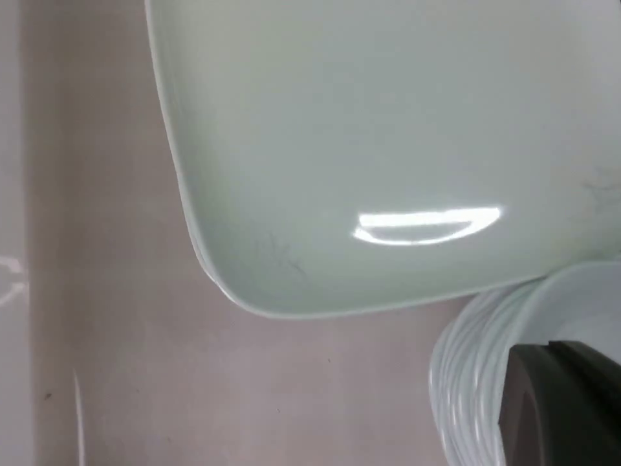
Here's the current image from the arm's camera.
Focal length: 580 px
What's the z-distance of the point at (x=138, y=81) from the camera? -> The image puts the point at (x=138, y=81) at a depth of 0.328 metres.
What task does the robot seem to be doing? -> handling or stacking dishes
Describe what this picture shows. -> A large pale dish with rounded corners sits on a pinkish-brown surface beside a stack of white round dishes, with part of a dark gripper at the lower right.
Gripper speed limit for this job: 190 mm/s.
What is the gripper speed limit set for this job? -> 190 mm/s
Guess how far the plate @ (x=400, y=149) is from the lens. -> The estimated depth of the plate @ (x=400, y=149) from the camera is 0.301 metres.
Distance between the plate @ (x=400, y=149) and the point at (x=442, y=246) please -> The direct distance between the plate @ (x=400, y=149) and the point at (x=442, y=246) works out to 0.057 metres.
